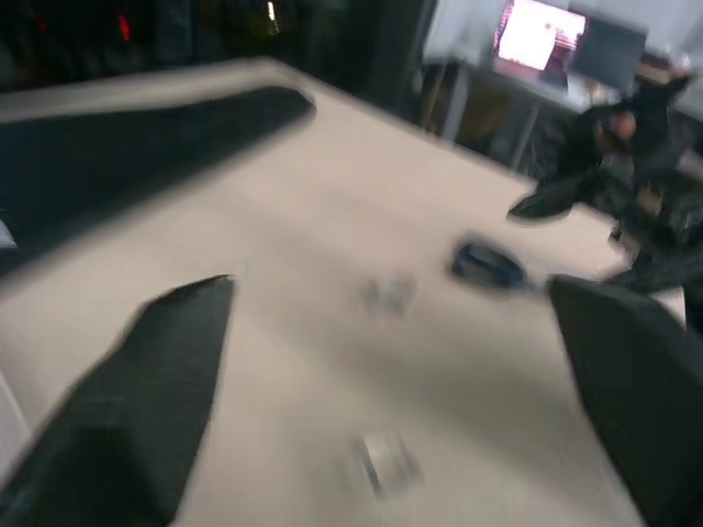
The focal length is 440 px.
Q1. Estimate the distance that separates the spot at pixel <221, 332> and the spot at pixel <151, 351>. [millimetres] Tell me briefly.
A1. Close to 25 mm.

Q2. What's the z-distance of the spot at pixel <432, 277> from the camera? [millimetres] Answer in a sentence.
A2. Its depth is about 420 mm.

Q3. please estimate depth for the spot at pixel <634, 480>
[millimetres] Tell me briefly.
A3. Maybe 72 mm.

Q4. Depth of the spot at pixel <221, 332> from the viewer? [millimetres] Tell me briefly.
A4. Approximately 91 mm.

